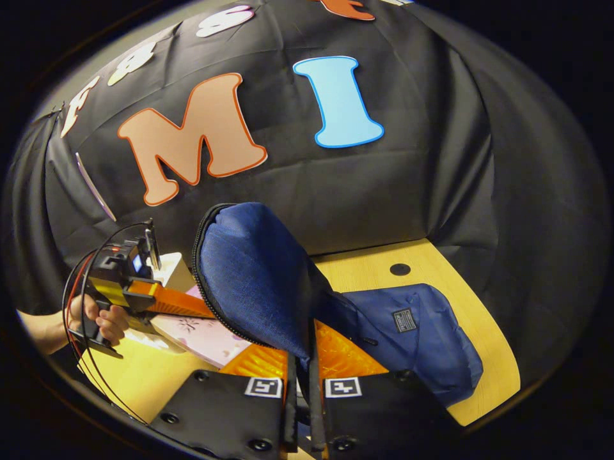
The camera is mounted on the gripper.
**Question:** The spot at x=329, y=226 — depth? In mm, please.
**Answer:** 537 mm or so.

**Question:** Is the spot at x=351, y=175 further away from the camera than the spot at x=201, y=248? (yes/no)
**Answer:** yes

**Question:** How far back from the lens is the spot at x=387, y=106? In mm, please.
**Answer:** Somewhere near 369 mm.

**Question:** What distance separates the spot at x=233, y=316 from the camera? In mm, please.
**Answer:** 92 mm.

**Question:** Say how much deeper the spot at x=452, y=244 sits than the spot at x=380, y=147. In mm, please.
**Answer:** Estimated 121 mm.

